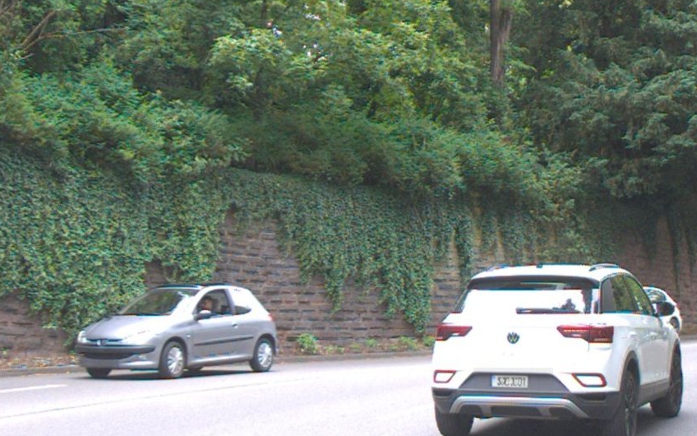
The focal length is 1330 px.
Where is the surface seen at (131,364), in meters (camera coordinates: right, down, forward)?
(-3.29, 2.10, 19.99)

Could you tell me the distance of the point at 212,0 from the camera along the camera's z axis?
94.0 ft

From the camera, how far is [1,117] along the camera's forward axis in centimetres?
2215

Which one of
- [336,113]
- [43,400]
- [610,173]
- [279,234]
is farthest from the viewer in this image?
[610,173]

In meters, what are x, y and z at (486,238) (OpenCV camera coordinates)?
(3.56, 0.51, 34.42)

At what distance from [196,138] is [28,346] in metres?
5.71

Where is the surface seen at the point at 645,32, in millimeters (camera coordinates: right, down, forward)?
(8632, -5142, 39119)

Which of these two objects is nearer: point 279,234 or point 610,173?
point 279,234

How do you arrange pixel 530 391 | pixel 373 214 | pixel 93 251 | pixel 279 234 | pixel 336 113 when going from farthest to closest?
pixel 336 113, pixel 373 214, pixel 279 234, pixel 93 251, pixel 530 391

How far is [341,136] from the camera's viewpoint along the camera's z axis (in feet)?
101

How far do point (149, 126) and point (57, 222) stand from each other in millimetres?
3186

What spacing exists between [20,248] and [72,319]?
167cm

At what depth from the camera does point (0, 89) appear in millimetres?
22936

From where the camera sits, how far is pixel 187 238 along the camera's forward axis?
2623 centimetres

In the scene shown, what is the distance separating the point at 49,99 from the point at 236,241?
518cm

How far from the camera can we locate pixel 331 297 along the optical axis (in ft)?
97.1

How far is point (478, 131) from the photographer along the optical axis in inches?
1397

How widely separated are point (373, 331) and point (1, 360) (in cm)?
1103

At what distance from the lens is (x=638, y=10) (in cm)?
3817

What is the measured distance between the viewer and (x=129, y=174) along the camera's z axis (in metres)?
25.4

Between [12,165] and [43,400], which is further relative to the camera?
[12,165]

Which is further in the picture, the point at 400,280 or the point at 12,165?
the point at 400,280

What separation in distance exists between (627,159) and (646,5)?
4292 millimetres
